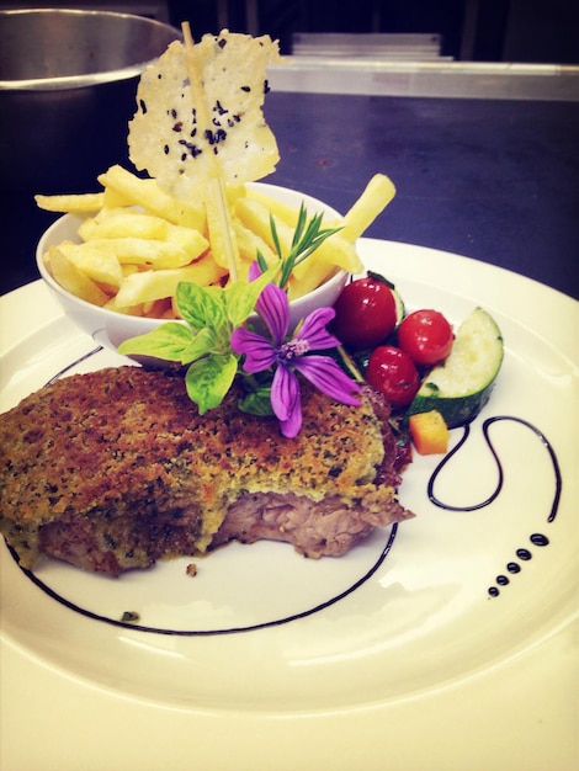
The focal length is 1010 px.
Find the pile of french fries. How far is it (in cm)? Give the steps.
Position in the image: (186, 242)
Edge pixels: (43, 256), (371, 222)
Size in pixels = √((371 − 43)² + (256 − 222)²) = 330 px
True size ≈ 12.5 cm
Distance from the camera = focal length × true size ÷ size in pixels = 1010 × 12.5 ÷ 330 = 38.3 cm
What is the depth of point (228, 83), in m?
0.354
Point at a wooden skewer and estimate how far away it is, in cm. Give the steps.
Position in the image: (213, 159)
Edge pixels: (184, 21), (235, 280)
Size in pixels = √((235 − 184)² + (280 − 21)²) = 264 px
True size ≈ 9.1 cm
Distance from the camera = focal length × true size ÷ size in pixels = 1010 × 9.1 ÷ 264 = 34.8 cm
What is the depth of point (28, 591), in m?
0.347
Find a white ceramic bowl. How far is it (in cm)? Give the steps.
Position in the image: (137, 325)
Edge pixels: (56, 296), (344, 271)
Size in pixels = √((344 − 56)² + (296 − 271)²) = 289 px
True size ≈ 11.0 cm
Distance from the camera = focal length × true size ÷ size in pixels = 1010 × 11.0 ÷ 289 = 38.4 cm
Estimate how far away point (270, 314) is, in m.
0.363
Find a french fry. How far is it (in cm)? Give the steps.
Position in the image: (145, 251)
Edge pixels: (88, 242), (197, 255)
Size in pixels = √((197 − 88)² + (255 − 242)²) = 110 px
True size ≈ 4.1 cm
Distance from the camera = focal length × true size ÷ size in pixels = 1010 × 4.1 ÷ 110 = 37.6 cm
